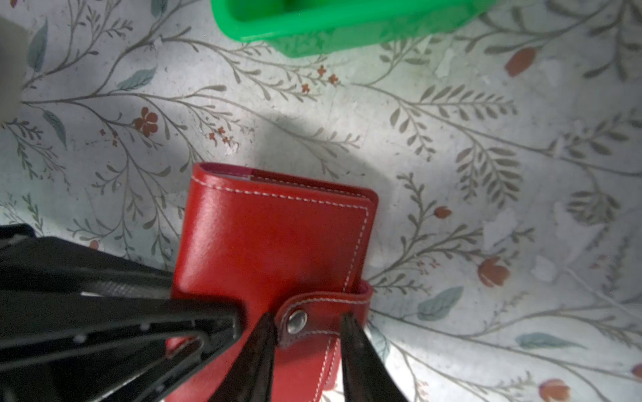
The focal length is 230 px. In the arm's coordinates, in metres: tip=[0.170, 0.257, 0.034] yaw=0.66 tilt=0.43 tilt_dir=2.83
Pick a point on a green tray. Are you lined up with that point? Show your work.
Green tray: at (312, 27)
Where the gripper would land: (307, 324)
Error right in the picture ≈ 0.006 m
Error up in the picture ≈ 0.098 m
Picture right, in the arm's axes = (cos(yaw), sin(yaw)) = (cos(0.66), sin(0.66)) = (0.790, 0.613)
Picture up, in the arm's axes = (-sin(yaw), cos(yaw)) = (-0.613, 0.790)
Move = error right × picture right + error up × picture up = 0.006 × (0.790, 0.613) + 0.098 × (-0.613, 0.790) = (-0.055, 0.081) m
New position = tip + move = (0.170, 0.257) + (-0.055, 0.081) = (0.115, 0.338) m
Length of the move = √((-0.055)² + 0.081²) = 0.098 m
Lined up (within 0.02 m)? 0.098 ≥ 0.02, so no
